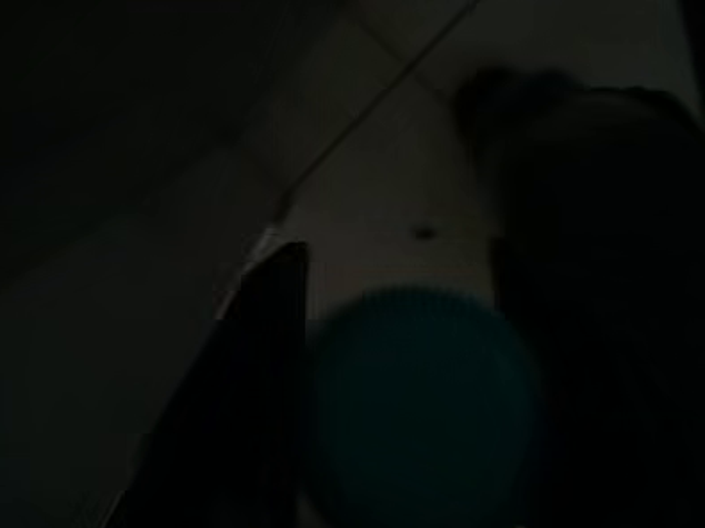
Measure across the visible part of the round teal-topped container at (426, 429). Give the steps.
True size ~ 2.5 cm
Edge pixels: (304, 424), (541, 434)
Apparent size = sqrt((541 - 304)**2 + (434 - 424)**2) = 237 px
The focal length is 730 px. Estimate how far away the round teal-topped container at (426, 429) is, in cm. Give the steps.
Depth = focal length * true size / apparent size = 730 * 2.5 / 237 = 7.7 cm
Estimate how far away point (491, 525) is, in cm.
7.2
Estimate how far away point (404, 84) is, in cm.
61.3
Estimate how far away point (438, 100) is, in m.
0.62
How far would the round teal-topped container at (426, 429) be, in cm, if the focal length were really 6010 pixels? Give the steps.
Depth = focal length * true size / apparent size = 6010 * 2.5 / 237 = 63.4 cm
